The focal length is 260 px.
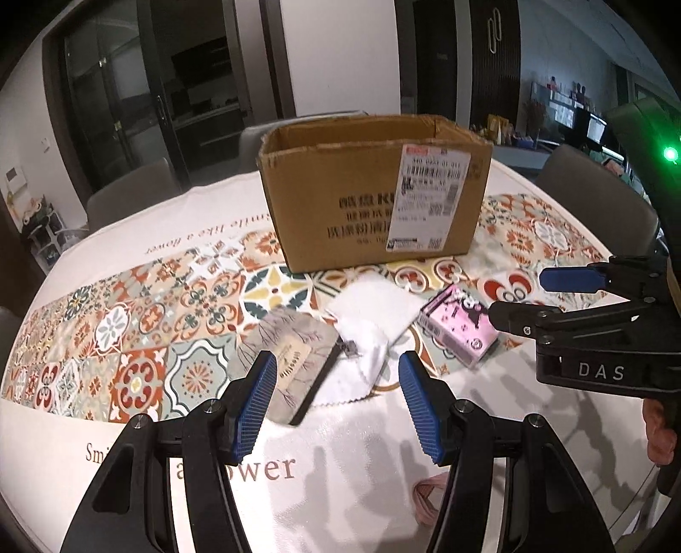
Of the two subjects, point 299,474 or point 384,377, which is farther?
point 384,377

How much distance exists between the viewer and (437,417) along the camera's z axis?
7.0cm

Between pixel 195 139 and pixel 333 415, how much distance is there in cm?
349.7

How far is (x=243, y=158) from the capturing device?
0.590 m

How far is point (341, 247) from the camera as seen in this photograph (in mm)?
281

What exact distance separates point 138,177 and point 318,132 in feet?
1.979

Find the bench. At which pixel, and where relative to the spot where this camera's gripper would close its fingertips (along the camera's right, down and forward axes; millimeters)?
(340, 488), offset (3, 113, 22)

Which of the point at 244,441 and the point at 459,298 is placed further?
the point at 459,298

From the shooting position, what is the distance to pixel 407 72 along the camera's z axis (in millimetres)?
2460

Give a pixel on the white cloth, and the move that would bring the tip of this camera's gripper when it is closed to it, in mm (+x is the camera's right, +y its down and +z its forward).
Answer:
[375,310], offset (38, -14, 127)

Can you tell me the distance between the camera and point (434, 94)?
7.505ft

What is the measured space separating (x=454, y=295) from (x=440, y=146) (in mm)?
140

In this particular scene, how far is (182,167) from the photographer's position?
4.080ft

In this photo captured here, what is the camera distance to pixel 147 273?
0.351 metres

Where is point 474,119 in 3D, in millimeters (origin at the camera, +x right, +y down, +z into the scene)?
(1329, -1643, 1882)

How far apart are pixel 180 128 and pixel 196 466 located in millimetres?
3583

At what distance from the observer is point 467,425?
64mm

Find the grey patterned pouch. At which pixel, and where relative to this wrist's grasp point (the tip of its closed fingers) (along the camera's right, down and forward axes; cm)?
(289, 362), offset (-4.1, 2.7, 8.5)

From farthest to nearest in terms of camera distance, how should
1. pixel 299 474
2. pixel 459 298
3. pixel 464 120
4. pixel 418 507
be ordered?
pixel 464 120, pixel 459 298, pixel 299 474, pixel 418 507

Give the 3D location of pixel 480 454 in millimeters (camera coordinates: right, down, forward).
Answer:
(38, 44, 52)
